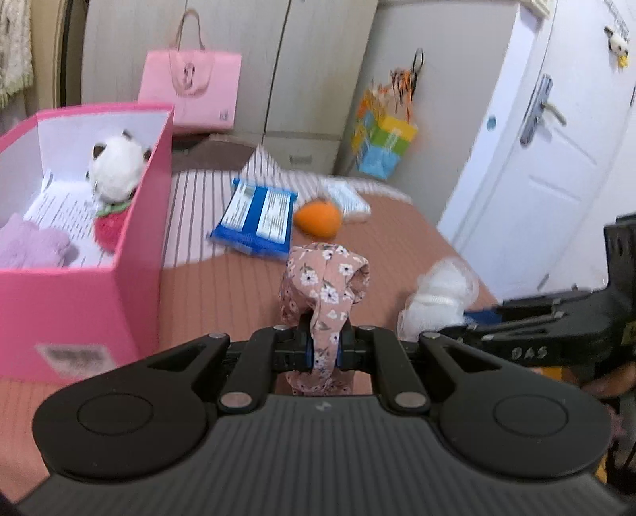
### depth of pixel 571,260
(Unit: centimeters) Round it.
107 cm.

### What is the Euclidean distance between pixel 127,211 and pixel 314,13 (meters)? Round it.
1.00 m.

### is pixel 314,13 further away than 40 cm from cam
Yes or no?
Yes.

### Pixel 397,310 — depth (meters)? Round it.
0.27 m.

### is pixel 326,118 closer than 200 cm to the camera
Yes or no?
Yes.

